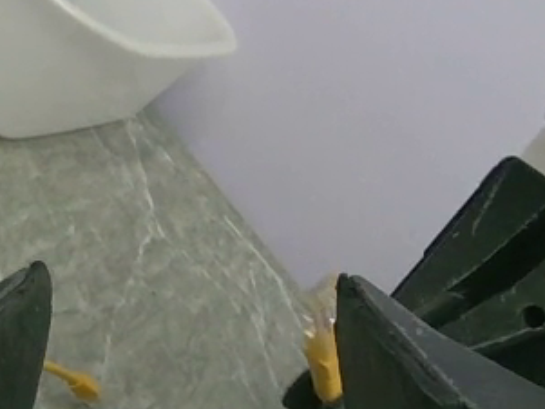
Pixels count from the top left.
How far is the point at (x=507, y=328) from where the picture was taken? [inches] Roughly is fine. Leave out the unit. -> 9
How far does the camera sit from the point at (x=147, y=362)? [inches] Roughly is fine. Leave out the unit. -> 21
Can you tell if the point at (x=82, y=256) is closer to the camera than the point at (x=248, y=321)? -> Yes
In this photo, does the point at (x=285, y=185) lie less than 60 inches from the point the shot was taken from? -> Yes
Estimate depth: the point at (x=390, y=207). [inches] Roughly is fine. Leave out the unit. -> 32
